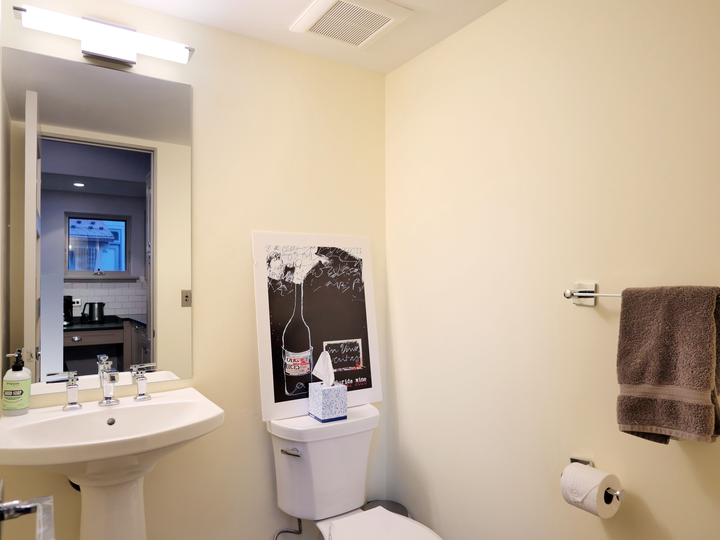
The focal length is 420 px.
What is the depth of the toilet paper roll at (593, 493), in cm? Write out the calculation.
Opposite edges: (561, 474), (624, 499)
True size ≈ 17.6 cm
Size in the image = √((624 − 561)² + (499 − 474)²) = 68 px
Distance from the camera = focal length × true size / size in the image = 420 × 17.6 / 68 = 108.7 cm
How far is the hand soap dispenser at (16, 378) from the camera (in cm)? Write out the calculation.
Opposite edges: (18, 349), (15, 416)
True size ≈ 19.6 cm
Size in the image = √((18 − 15)² + (416 − 349)²) = 67 px
Distance from the camera = focal length × true size / size in the image = 420 × 19.6 / 67 = 122.9 cm
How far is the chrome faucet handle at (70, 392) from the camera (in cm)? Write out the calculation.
Opposite edges: (62, 372), (67, 410)
True size ≈ 12.4 cm
Size in the image = √((67 − 62)² + (410 − 372)²) = 38 px
Distance from the camera = focal length × true size / size in the image = 420 × 12.4 / 38 = 137.1 cm
